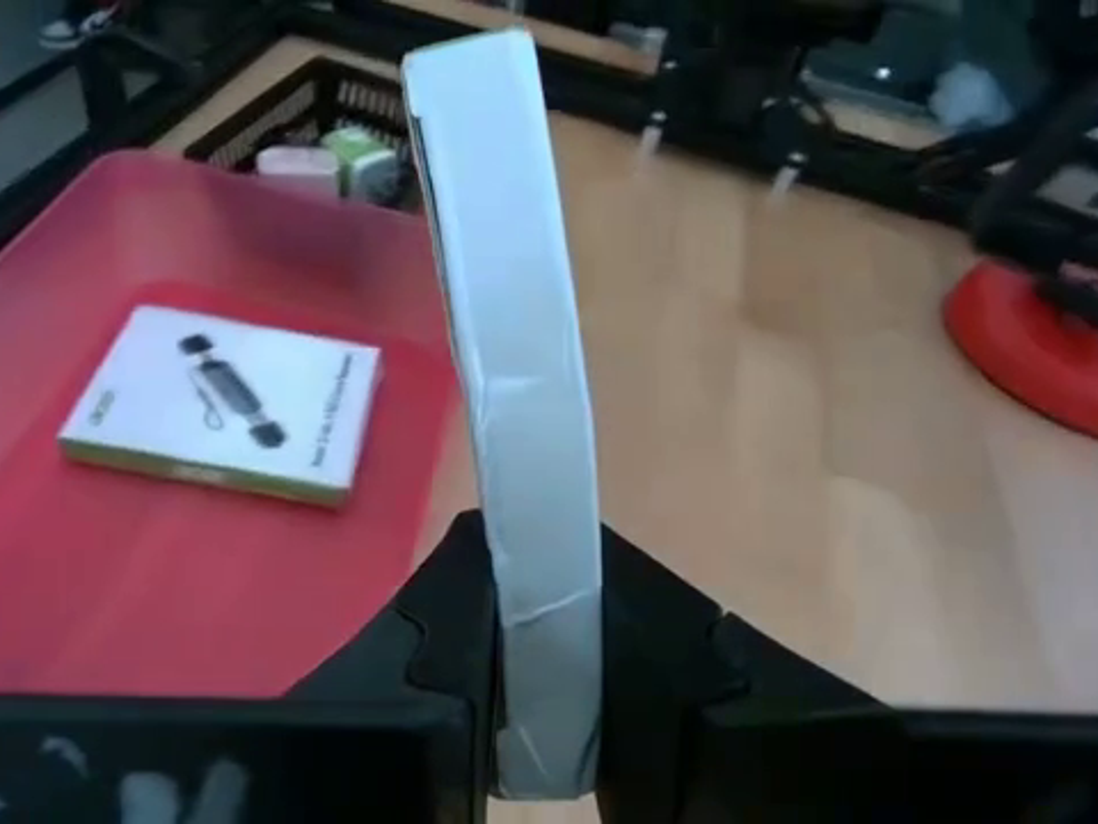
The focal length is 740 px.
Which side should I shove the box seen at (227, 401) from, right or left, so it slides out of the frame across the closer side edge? Right
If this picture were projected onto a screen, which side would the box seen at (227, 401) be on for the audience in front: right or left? Left
